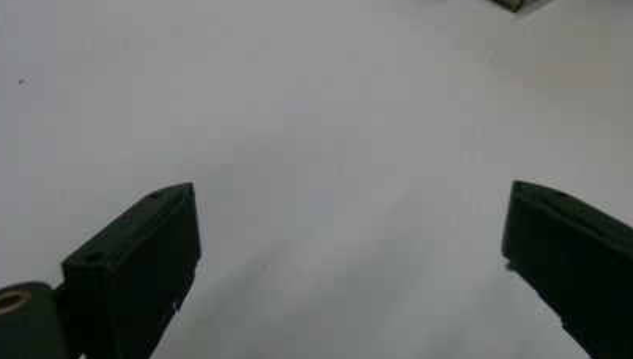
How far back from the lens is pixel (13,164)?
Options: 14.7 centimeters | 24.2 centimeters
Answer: 14.7 centimeters
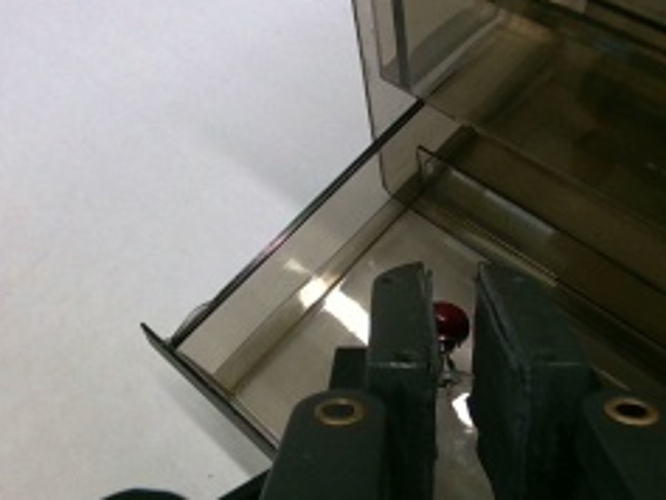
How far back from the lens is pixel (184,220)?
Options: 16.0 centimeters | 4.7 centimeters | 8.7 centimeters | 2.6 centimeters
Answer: 16.0 centimeters
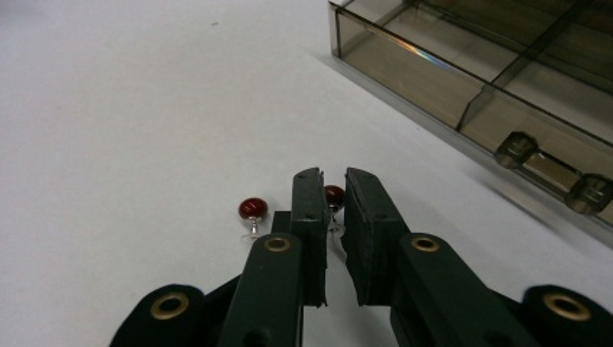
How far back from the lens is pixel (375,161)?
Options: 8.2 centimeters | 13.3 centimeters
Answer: 13.3 centimeters
